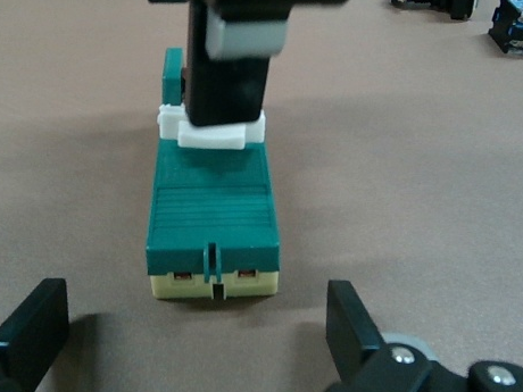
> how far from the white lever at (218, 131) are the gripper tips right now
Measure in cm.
6.7 centimeters
